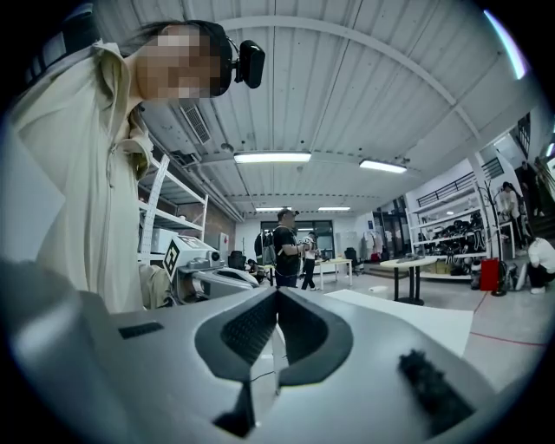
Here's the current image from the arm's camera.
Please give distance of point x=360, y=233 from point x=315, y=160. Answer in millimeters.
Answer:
Approx. 3934 millimeters
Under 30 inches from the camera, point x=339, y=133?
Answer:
No
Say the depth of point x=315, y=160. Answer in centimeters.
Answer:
Approx. 223.8 centimeters
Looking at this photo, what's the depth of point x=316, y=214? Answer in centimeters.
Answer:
Approx. 480.4 centimeters
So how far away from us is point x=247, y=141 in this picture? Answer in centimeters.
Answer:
Approx. 198.8 centimeters
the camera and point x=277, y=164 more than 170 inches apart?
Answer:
No
